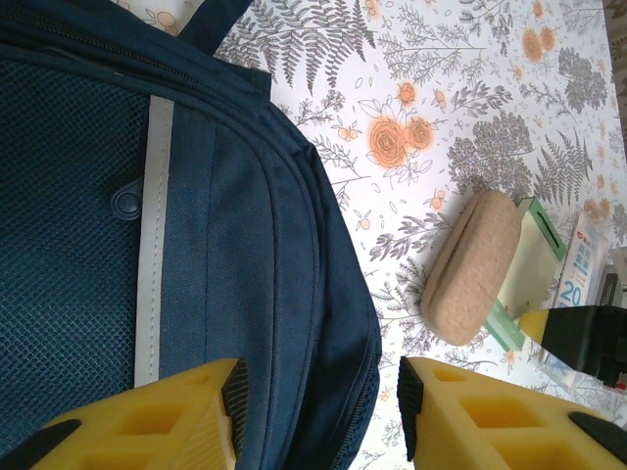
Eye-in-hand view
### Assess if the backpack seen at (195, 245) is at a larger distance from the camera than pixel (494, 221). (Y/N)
N

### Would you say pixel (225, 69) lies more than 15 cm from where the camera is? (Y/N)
Y

